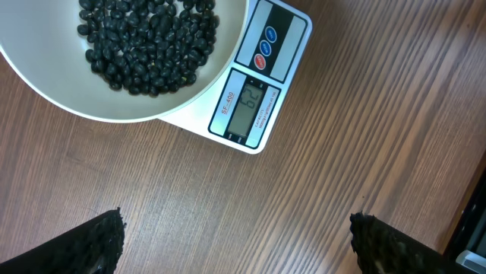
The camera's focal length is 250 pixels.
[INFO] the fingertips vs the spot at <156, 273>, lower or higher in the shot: Higher
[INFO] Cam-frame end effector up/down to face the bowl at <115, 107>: Up
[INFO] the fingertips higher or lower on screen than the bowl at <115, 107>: Lower
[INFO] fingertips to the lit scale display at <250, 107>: 17 cm
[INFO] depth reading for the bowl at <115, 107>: 19 cm
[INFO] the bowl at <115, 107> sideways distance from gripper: Left by 10 cm
